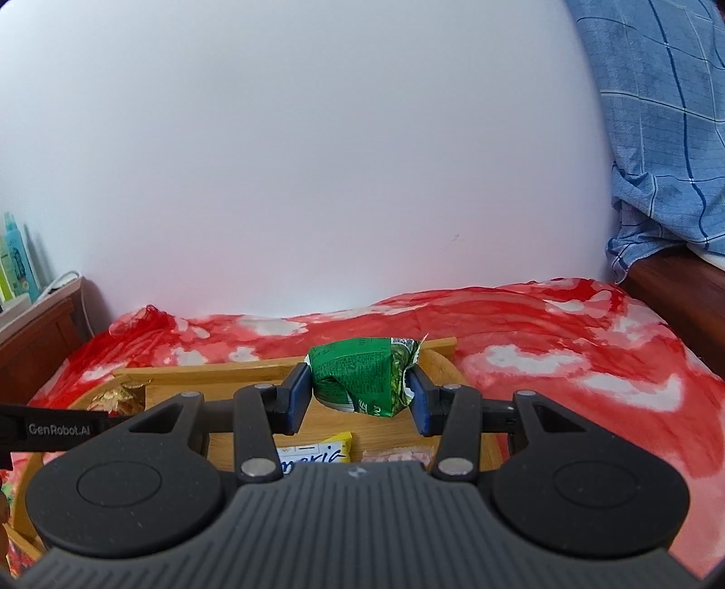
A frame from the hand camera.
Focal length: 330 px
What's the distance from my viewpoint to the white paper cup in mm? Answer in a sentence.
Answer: The camera can't see the white paper cup from here.
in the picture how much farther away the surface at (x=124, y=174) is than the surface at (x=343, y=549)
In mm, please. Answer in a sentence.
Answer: The range offset of the surface at (x=124, y=174) beyond the surface at (x=343, y=549) is 414 mm.
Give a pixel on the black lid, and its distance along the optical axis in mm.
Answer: There isn't a black lid in this view.
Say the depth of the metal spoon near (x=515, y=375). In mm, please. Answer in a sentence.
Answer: The camera can't see the metal spoon from here.
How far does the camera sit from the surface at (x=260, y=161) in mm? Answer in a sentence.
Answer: The surface at (x=260, y=161) lies at roughly 437 mm from the camera.
